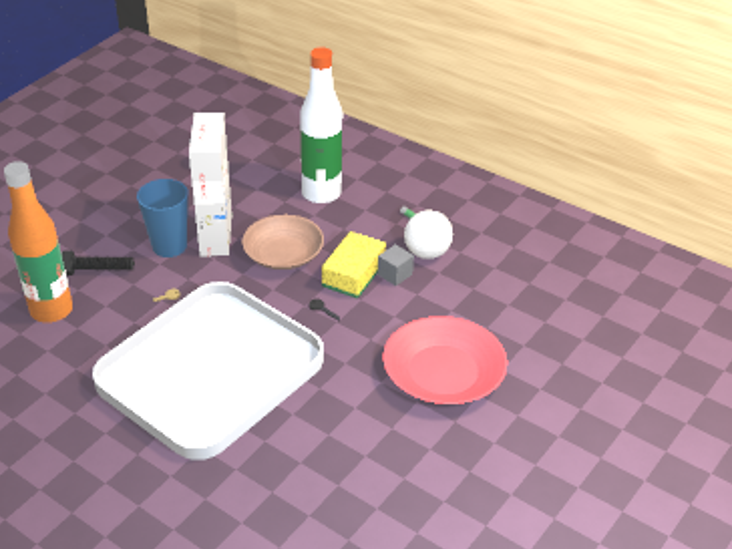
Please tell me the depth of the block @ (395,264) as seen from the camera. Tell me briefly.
About 1.47 meters.
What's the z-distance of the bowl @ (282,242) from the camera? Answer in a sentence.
That's 1.54 meters.
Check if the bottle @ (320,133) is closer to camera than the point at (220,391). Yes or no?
No.
